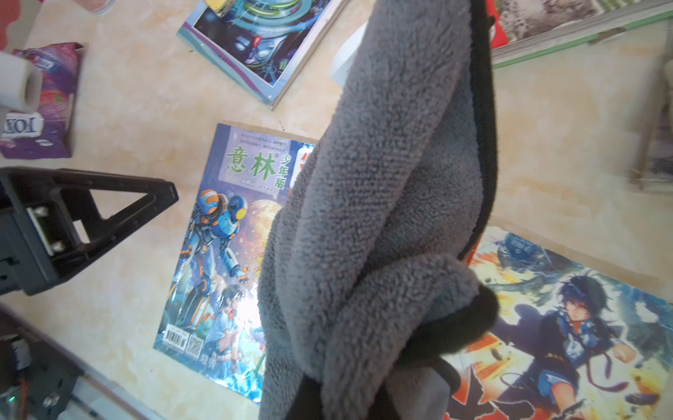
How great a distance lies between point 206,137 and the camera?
0.30 metres

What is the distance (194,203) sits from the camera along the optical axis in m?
0.30

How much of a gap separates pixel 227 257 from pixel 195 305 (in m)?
0.07

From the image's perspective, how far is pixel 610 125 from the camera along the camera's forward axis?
21.6 centimetres

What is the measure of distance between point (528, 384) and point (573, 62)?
0.28 m

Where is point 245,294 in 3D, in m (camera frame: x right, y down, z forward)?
(-0.103, 0.094, 0.269)

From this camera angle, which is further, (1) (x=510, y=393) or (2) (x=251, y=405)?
(2) (x=251, y=405)

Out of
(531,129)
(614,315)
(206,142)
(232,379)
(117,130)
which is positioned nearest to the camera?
(614,315)

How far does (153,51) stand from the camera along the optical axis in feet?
1.12

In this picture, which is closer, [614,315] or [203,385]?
[614,315]

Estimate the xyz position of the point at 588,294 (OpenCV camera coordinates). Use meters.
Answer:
(0.206, 0.068, 0.191)

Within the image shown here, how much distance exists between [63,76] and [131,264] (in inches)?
11.38

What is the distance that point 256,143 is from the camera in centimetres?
28.8

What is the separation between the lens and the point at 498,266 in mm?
212

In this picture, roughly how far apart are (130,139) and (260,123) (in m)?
0.20

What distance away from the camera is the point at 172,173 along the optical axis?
30.9cm

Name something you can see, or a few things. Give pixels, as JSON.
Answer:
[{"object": "grey fleece cloth", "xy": [382, 182]}]

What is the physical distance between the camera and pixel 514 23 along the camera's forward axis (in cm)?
21.2
